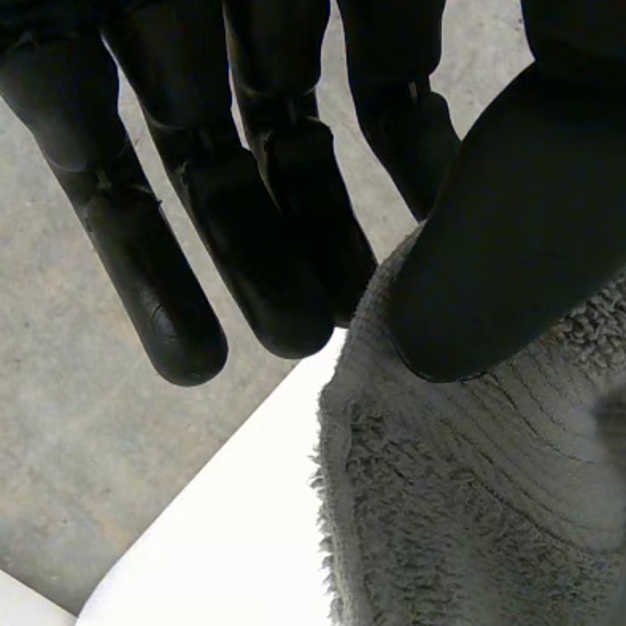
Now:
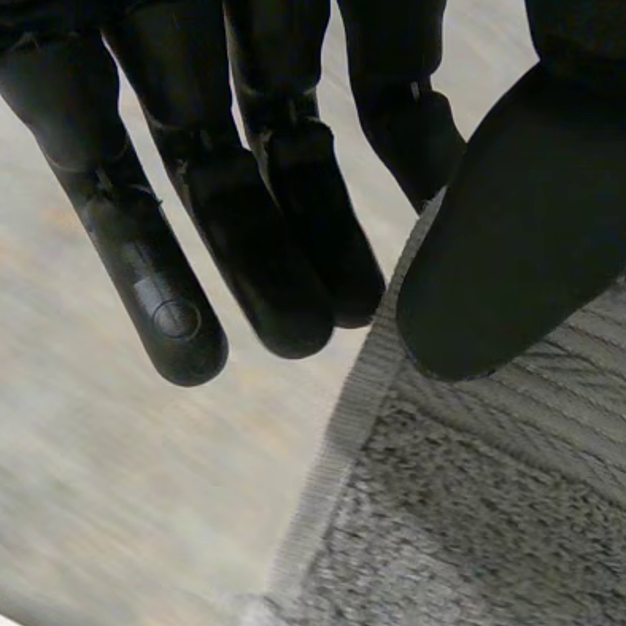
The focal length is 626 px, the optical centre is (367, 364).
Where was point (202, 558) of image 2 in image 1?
[43, 434]
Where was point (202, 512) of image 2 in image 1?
[48, 389]
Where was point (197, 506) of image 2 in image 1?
[44, 382]
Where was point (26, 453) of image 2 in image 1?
out of view
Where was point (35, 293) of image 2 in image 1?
out of view
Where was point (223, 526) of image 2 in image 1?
[67, 406]
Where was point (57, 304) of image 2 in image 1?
out of view
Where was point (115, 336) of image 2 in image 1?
out of view
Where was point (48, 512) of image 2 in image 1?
out of view
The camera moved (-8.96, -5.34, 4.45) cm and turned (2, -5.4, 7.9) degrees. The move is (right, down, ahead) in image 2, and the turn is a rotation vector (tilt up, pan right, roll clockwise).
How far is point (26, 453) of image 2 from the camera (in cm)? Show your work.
In image 1: out of view, so can't triangulate
Depth by eye ≈ 54.3 cm
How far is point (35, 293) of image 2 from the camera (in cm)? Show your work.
In image 1: out of view, so can't triangulate
Depth by eye ≈ 53.1 cm
